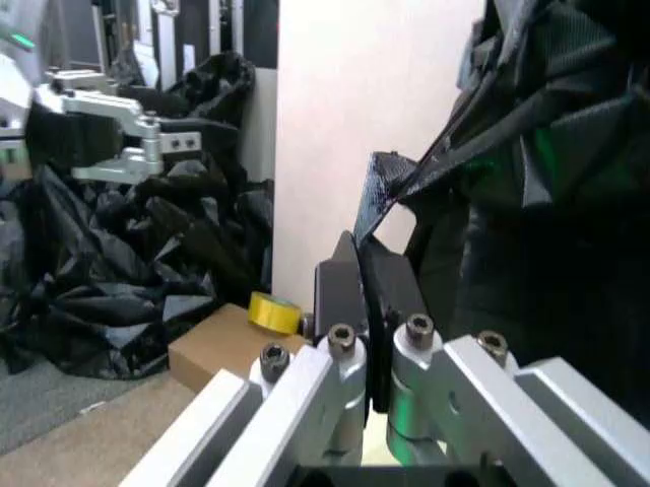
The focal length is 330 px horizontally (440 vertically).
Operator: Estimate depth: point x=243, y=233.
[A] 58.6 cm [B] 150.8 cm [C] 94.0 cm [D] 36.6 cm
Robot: C
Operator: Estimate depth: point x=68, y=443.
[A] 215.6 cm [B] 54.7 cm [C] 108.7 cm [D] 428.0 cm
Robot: B
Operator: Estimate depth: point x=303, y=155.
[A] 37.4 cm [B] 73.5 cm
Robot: B
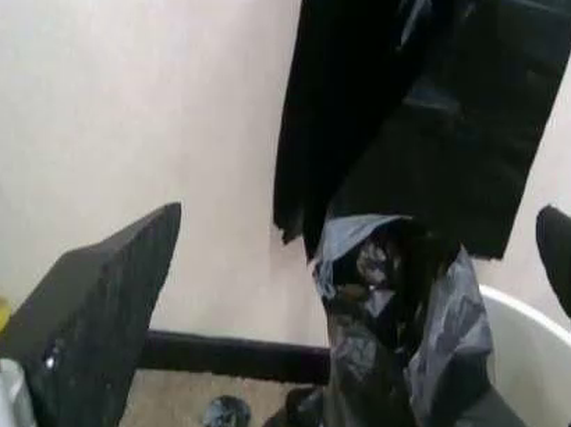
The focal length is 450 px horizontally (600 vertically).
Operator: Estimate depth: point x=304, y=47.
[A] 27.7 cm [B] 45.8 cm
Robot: B
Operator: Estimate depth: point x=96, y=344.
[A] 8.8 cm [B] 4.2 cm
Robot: A
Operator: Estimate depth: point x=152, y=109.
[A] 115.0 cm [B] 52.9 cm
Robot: B
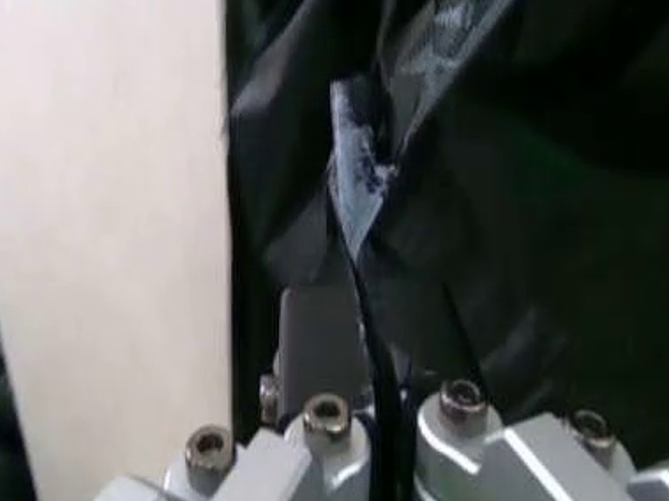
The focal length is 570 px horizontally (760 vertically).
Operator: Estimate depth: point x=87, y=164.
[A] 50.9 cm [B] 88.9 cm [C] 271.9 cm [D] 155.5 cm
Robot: A
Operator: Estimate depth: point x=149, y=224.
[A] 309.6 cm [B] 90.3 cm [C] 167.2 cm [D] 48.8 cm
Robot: D
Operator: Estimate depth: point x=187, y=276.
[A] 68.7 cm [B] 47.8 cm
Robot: B
